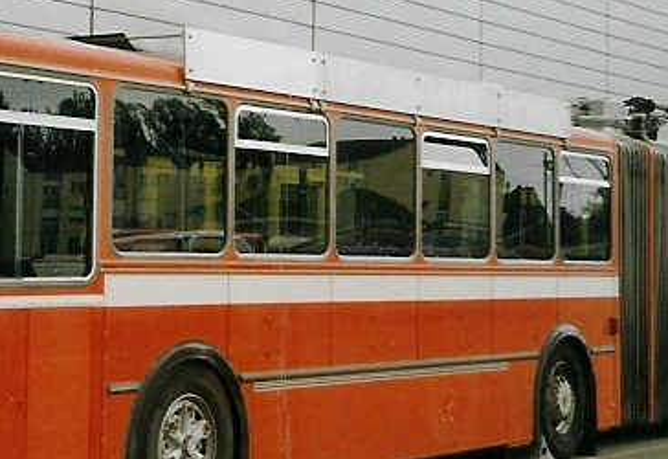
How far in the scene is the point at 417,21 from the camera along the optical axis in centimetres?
2010

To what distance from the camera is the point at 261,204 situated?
36.0ft

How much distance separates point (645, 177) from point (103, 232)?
835 centimetres

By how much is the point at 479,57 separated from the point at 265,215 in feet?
35.7

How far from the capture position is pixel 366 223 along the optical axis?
1207 cm

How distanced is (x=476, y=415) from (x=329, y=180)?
2.92 metres

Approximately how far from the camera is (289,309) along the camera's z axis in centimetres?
1125

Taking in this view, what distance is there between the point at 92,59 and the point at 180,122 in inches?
34.6

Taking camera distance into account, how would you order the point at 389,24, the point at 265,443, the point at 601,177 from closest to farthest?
the point at 265,443 → the point at 601,177 → the point at 389,24

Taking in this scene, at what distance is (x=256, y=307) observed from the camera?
35.9 ft

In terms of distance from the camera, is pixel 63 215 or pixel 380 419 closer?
pixel 63 215

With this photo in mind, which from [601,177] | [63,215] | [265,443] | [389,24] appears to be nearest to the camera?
[63,215]

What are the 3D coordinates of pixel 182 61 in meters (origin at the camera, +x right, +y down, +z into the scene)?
(-0.90, -1.00, 10.24)

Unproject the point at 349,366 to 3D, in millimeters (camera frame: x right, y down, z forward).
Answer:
(103, 929, 11942)

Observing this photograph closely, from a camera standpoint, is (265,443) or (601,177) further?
(601,177)

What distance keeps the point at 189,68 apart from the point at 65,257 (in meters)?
1.59

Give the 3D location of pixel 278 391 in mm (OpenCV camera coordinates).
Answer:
(-360, 1034, 11158)

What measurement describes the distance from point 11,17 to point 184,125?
163 inches

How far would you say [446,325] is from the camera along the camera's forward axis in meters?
13.2

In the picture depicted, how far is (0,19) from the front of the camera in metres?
13.7

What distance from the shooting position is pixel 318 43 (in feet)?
59.6

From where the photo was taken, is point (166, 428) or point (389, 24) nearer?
point (166, 428)

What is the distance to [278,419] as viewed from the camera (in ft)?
36.5
